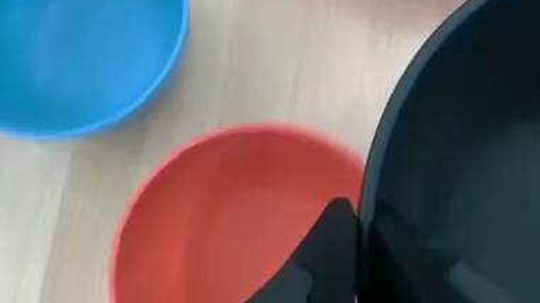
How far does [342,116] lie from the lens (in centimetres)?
32.2

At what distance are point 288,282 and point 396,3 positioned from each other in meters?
0.30

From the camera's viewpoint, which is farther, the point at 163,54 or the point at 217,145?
the point at 163,54

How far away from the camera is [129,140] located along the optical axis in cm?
32.4

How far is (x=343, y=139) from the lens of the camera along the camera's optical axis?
0.32 m

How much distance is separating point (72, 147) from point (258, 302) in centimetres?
29.3

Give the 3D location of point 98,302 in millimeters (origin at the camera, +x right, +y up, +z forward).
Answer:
(-112, -99, 312)

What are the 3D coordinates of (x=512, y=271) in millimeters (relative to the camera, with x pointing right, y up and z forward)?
(74, -36, 135)

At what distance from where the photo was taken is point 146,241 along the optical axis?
0.854ft

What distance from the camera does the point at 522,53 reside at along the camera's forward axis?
0.12 m

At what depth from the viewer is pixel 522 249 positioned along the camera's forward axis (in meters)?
0.14

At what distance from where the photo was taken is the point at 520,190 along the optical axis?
0.14 m

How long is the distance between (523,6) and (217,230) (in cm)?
23.0

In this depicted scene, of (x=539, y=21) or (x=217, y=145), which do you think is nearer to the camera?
(x=539, y=21)

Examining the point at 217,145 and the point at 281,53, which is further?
the point at 281,53

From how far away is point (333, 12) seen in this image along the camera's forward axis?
0.33m

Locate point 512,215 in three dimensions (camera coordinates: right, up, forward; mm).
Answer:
(75, -20, 137)

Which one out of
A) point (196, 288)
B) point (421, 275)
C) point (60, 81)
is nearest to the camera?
point (421, 275)

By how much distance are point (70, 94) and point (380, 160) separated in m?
0.27

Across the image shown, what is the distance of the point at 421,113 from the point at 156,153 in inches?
9.11

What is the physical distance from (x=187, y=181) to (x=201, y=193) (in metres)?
0.02

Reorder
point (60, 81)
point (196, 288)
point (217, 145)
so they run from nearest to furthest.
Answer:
point (217, 145) → point (196, 288) → point (60, 81)

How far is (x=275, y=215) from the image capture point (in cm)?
30.6
